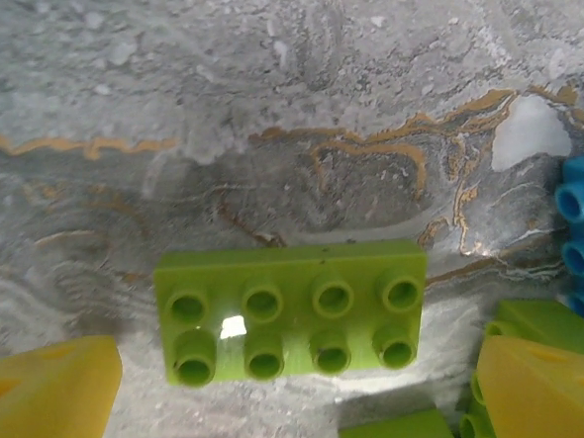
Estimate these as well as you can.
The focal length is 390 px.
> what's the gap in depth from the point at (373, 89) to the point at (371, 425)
1.2 inches
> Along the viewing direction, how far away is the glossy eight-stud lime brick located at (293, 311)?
3.6 inches
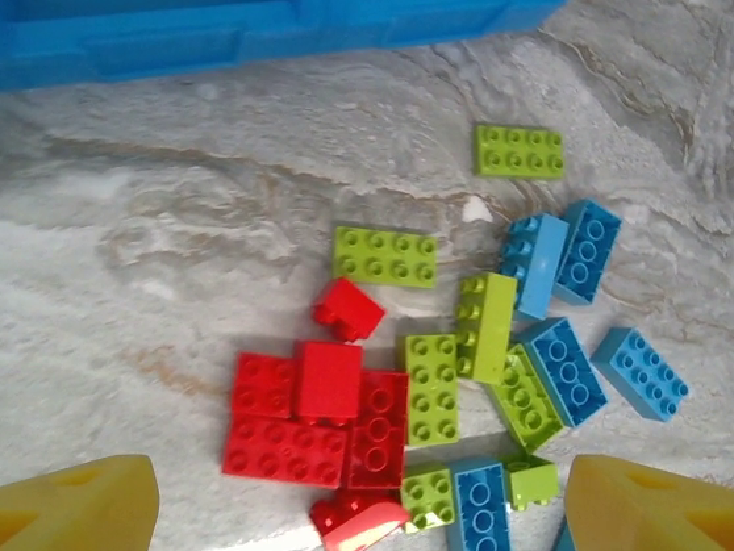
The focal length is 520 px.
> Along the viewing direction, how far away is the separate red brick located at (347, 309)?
10.8 inches
